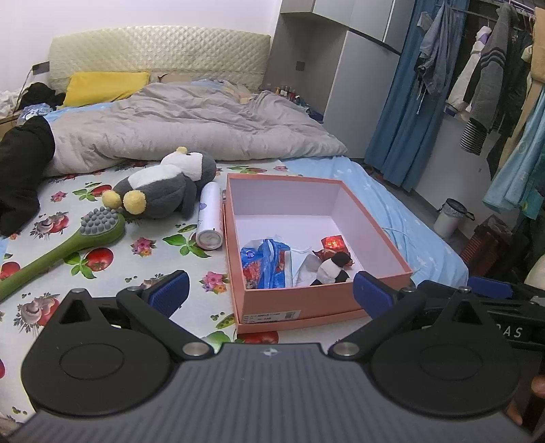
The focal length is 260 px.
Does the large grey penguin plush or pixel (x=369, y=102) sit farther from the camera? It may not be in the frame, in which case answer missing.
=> pixel (x=369, y=102)
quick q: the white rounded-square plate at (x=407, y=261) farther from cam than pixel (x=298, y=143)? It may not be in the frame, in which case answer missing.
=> missing
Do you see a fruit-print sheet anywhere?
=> yes
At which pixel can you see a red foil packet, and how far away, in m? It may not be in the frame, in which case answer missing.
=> (x=333, y=242), 0.61 m
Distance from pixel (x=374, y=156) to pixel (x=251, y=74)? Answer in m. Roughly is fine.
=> 1.49 m
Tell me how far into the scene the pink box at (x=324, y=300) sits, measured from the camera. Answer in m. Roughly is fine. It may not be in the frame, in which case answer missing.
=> 0.38 m
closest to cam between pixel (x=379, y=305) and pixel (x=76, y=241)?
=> pixel (x=379, y=305)
